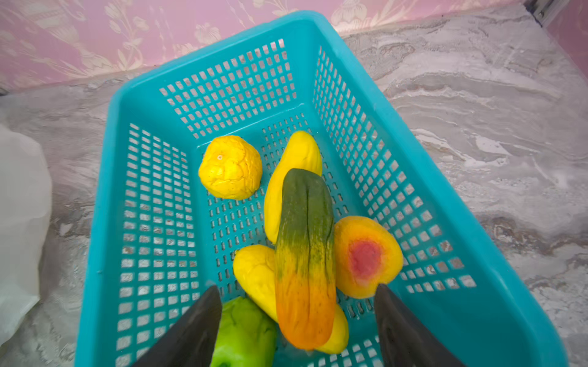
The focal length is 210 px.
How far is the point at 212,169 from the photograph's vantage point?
0.233m

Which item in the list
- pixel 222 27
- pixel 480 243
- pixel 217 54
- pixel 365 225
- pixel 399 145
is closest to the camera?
pixel 480 243

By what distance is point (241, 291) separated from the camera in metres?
0.230

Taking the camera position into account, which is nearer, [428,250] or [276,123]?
[428,250]

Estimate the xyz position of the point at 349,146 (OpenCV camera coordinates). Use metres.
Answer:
(0.067, -0.038, 0.246)

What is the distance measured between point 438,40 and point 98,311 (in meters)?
0.539

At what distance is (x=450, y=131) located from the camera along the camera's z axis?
0.273 m

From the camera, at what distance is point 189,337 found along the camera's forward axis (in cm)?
7.3

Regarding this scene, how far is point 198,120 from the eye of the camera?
0.311 metres

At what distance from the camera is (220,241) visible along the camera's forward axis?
10.21 inches

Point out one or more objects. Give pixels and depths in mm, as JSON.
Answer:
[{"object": "green fruit", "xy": [244, 330], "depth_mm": 165}, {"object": "yellow-red peach-like fruit", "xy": [365, 254], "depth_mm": 178}, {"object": "knobbly round yellow fruit", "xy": [230, 166], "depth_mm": 235}, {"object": "elongated yellow fruit", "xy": [295, 156], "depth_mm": 242}, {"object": "long green-to-orange fruit", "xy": [304, 254], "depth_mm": 160}]

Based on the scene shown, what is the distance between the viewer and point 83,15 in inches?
15.87

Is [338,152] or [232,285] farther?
[338,152]

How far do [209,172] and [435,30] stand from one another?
0.440 m

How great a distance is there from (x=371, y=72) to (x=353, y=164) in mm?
184

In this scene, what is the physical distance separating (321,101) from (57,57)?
0.633 meters

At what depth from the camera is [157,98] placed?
0.278 meters

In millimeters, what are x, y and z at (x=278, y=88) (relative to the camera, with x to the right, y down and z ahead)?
(-23, -132, 317)
